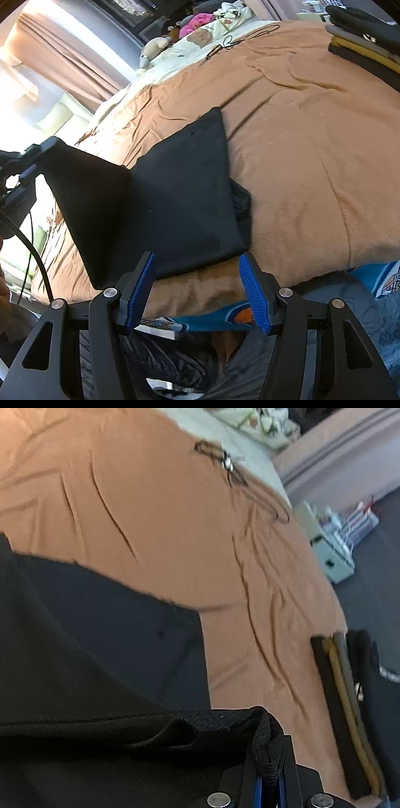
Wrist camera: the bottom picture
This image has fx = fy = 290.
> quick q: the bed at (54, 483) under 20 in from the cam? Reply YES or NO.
YES
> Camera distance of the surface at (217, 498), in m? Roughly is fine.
0.64
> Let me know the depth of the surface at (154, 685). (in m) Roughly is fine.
0.28
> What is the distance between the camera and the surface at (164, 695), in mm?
275
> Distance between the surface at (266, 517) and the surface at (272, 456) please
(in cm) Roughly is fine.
103
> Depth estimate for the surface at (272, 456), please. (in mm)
1498
